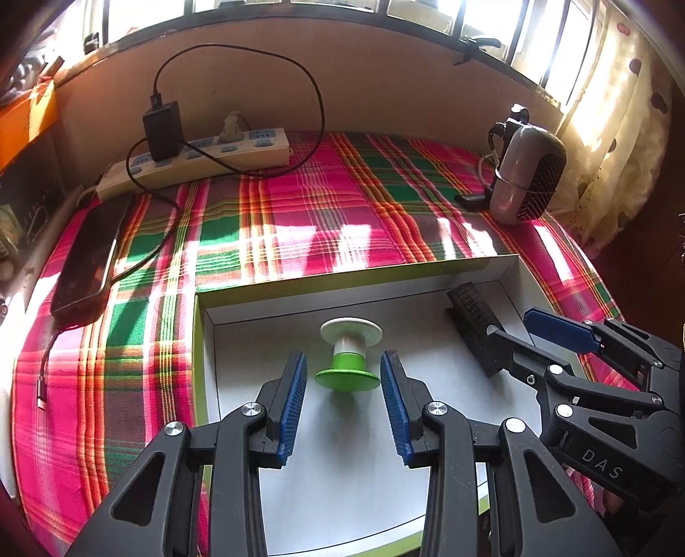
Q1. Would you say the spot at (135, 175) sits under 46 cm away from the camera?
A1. yes

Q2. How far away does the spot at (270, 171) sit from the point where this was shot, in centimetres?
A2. Maybe 27 cm.

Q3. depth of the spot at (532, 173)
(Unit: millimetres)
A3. 207 mm or so.

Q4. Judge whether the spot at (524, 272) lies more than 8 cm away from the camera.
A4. yes

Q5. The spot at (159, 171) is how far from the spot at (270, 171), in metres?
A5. Best guess: 0.14 m.

